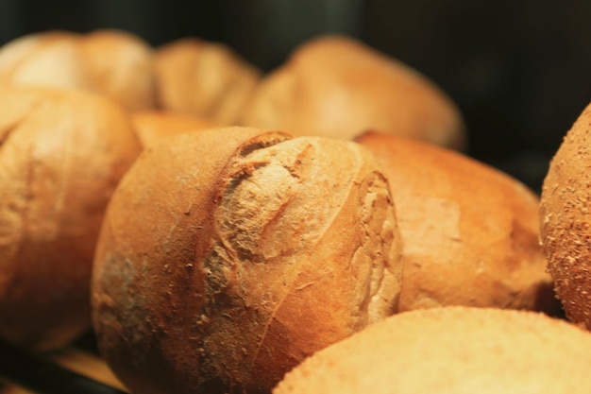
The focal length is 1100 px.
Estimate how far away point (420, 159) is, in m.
0.385
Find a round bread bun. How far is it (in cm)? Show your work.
Location: (353, 95)
Edges: (259, 84), (459, 112)
Apparent size = √((459 − 259)² + (112 − 84)²) = 202 px
True size ≈ 9.5 cm
Depth = focal length × true size ÷ apparent size = 1100 × 9.5 ÷ 202 = 51.7 cm
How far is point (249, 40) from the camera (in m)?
0.658
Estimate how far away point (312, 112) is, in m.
0.507
